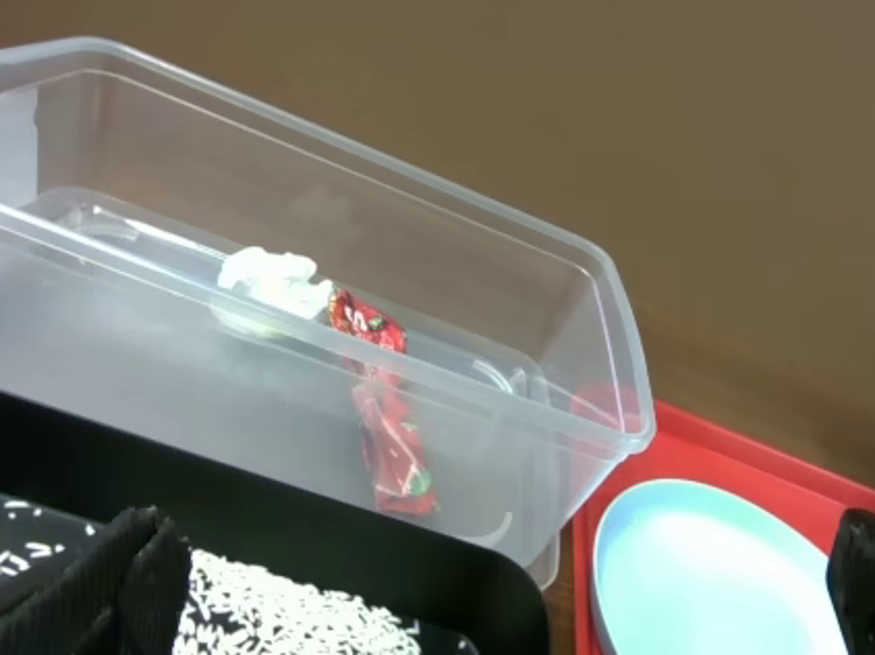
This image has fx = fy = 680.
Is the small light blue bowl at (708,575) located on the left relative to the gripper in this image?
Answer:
nope
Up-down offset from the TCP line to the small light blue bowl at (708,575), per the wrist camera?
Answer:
Just 214 mm down.
